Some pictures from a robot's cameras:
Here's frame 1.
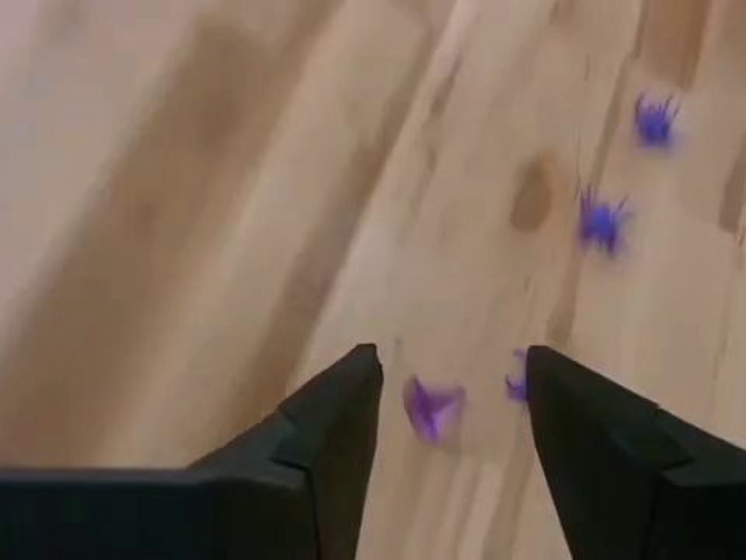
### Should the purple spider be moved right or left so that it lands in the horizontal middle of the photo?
left

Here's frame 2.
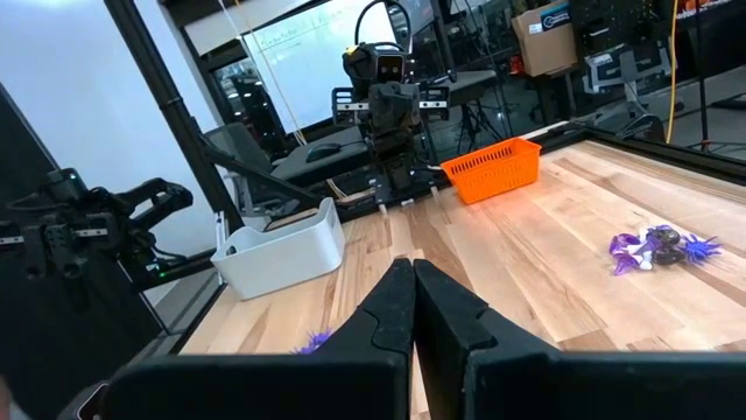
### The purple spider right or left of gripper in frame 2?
right

